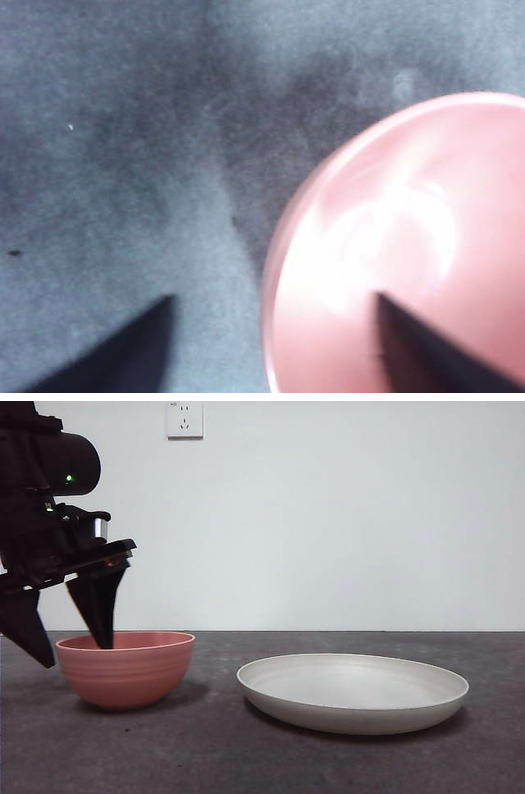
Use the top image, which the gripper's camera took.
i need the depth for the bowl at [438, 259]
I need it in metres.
Approximately 0.167 metres.
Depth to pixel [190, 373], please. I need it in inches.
Approximately 6.4 inches.
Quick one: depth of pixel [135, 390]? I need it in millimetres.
Approximately 92 millimetres.
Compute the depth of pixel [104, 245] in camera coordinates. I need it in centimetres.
Approximately 15.1 centimetres.
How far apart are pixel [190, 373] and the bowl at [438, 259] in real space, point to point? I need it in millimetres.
Approximately 106 millimetres.
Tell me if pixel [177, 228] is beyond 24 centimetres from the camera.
No.
